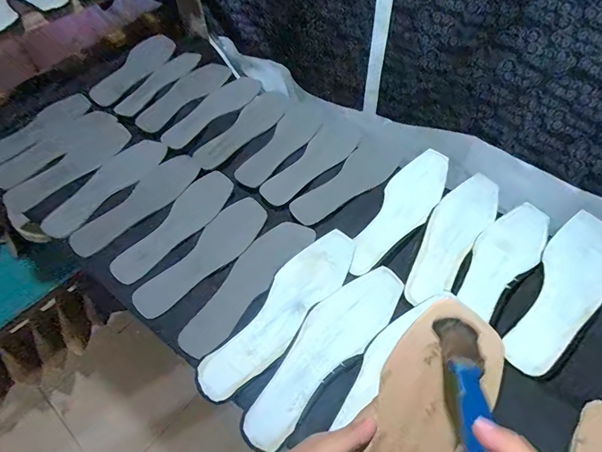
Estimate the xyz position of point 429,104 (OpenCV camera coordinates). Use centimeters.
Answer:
(25.7, -24.2, 74.5)

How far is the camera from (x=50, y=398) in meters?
1.296

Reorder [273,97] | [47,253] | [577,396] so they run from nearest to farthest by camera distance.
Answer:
[577,396] → [273,97] → [47,253]

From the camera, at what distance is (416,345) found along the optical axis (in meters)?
0.301

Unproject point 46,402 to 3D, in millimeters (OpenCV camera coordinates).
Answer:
(-883, 611, 1293)

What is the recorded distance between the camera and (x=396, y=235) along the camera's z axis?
1.919 feet

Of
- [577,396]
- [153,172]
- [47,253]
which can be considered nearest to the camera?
[577,396]

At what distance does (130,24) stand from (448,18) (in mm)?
788

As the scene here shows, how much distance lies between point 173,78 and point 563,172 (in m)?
0.827

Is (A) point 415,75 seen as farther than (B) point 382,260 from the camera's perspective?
Yes

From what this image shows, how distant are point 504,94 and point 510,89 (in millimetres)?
12

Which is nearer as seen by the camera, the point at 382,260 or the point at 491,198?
the point at 382,260

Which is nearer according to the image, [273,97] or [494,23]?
[494,23]

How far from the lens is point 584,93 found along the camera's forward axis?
59.6 cm

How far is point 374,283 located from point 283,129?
370mm

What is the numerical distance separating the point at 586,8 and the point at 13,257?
1.249 metres

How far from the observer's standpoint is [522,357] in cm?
48.8

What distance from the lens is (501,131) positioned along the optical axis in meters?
0.712

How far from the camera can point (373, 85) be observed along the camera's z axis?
0.797 meters

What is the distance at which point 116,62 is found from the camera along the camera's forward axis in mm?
971

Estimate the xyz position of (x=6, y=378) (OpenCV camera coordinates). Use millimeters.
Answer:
(-890, 461, 1127)

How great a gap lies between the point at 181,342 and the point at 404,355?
1.024ft

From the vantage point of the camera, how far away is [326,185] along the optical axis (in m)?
0.657
